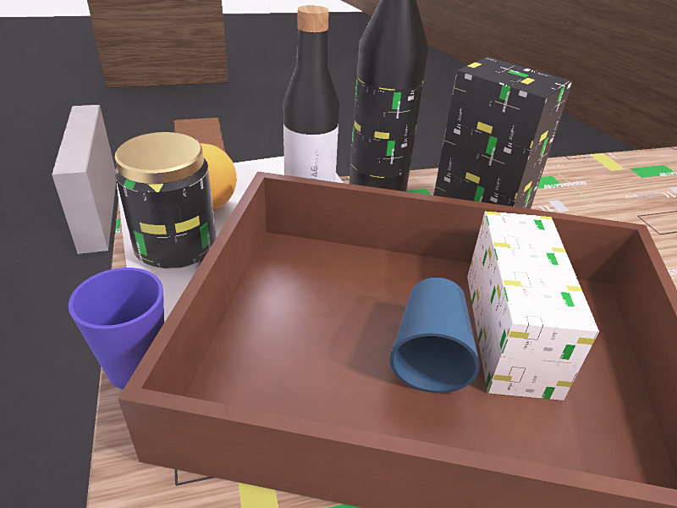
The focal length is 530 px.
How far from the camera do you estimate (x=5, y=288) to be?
1.807m

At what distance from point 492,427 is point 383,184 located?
0.327 m

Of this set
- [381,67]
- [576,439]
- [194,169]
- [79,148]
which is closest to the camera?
[576,439]

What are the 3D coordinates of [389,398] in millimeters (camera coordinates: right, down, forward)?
(42, 119, 437)

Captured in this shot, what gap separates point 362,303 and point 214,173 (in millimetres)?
224

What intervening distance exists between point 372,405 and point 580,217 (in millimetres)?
287

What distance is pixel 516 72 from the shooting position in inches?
21.33

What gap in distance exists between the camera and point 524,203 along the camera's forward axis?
1.950 ft

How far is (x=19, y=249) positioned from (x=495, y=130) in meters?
1.965

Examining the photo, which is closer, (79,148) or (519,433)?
(519,433)

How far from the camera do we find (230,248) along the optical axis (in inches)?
19.16

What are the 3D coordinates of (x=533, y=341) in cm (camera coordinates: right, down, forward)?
(14.8, 6.7, 40.3)

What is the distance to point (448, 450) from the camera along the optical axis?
322mm

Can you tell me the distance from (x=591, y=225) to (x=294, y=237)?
12.23 inches

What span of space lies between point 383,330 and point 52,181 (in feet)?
7.539

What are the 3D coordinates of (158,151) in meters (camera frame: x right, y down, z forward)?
(-0.172, -0.099, 0.509)

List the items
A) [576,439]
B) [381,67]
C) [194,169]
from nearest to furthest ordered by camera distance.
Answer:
[576,439], [194,169], [381,67]

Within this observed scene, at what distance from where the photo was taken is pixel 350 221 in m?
0.577

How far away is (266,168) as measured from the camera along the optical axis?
2.388 feet

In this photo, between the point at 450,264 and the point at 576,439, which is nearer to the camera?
the point at 576,439

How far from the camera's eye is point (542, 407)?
1.435ft

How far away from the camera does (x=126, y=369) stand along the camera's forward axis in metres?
0.413
